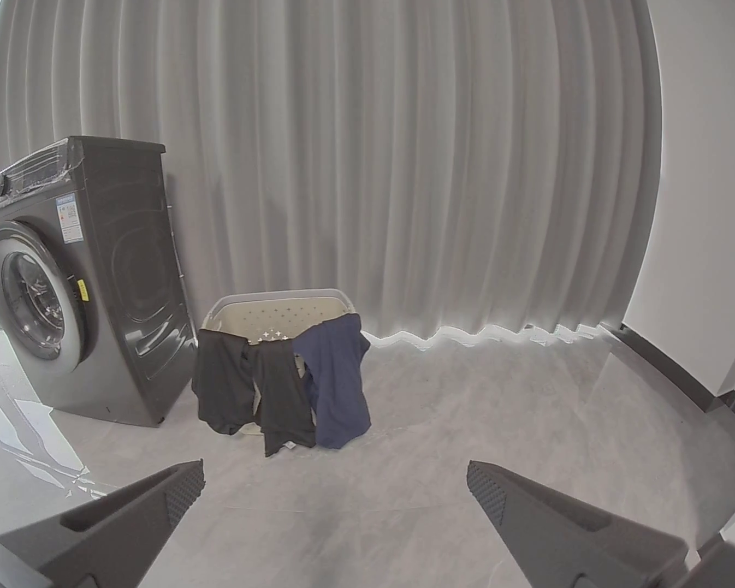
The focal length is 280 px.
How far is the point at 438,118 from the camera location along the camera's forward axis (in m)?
0.961

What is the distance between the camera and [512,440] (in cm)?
75.9

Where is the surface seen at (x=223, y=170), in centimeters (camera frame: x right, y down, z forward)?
(-49.9, -45.2, 90.1)

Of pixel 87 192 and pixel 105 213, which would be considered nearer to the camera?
pixel 87 192

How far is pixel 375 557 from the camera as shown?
44.5 centimetres

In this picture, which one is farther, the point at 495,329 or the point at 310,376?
the point at 495,329

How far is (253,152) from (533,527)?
3.913ft

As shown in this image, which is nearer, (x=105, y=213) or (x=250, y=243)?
(x=105, y=213)

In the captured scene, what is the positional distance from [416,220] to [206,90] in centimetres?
94.4

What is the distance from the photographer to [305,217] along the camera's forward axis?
105.3 cm

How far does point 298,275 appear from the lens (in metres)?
1.098

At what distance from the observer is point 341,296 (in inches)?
33.21

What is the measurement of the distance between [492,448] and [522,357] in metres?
0.584

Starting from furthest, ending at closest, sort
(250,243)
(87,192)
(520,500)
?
(250,243) → (87,192) → (520,500)

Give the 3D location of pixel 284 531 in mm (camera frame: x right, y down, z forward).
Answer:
(-167, 514, 476)

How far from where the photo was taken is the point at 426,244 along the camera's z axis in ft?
3.759

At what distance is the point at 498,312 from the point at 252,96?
1393 millimetres

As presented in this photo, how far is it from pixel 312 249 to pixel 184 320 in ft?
1.830

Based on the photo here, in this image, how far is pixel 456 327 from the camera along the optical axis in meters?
1.355

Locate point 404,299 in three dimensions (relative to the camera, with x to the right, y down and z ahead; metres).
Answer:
(0.160, 0.022, 1.225)

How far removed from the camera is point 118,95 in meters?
0.705

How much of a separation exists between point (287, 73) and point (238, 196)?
47.0 centimetres

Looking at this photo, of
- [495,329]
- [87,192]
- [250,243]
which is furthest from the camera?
[495,329]
